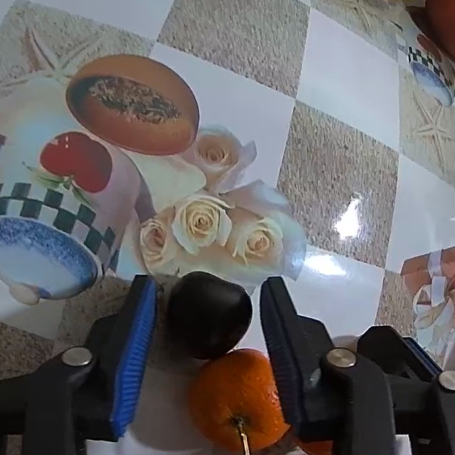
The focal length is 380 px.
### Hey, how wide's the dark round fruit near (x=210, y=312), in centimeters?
Edge to edge, the dark round fruit near (x=210, y=312) spans 2.7 cm.

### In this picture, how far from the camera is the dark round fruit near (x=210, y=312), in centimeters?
Measured from the camera, the dark round fruit near (x=210, y=312) is 11.3 cm away.

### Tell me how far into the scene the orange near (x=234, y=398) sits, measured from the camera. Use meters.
The estimated depth of the orange near (x=234, y=398) from the camera is 0.102 m.

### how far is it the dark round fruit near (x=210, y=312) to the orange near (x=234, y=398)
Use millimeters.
Measured in 3D, the distance from the dark round fruit near (x=210, y=312) to the orange near (x=234, y=398) is 29 mm.

